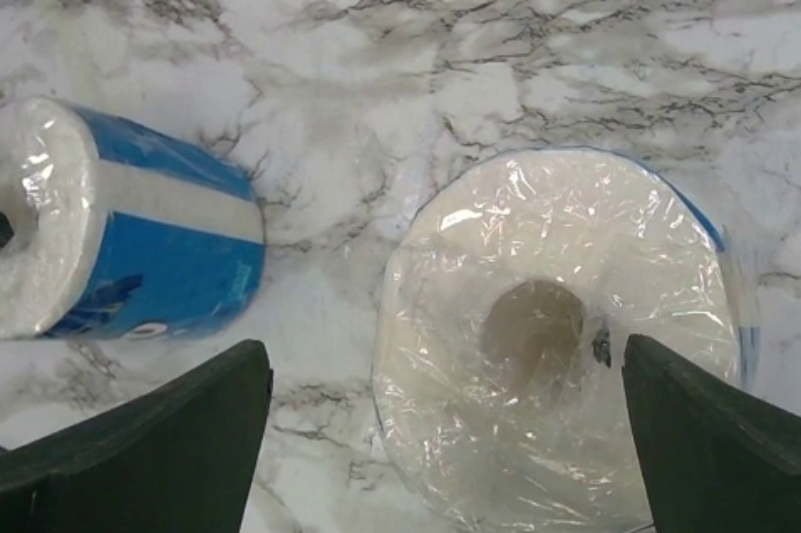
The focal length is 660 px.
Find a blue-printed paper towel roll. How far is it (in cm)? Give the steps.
Pixel: (139, 235)
Opposite edges: (102, 114), (102, 337)
Size in the image = 337 - 114 = 223 px
Physical size ≈ 9.9 cm
Depth = focal length * physical size / size in the image = 660 * 9.9 / 223 = 29.3 cm
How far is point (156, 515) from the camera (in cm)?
9.5
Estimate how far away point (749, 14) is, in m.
0.266
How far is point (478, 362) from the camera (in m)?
0.186
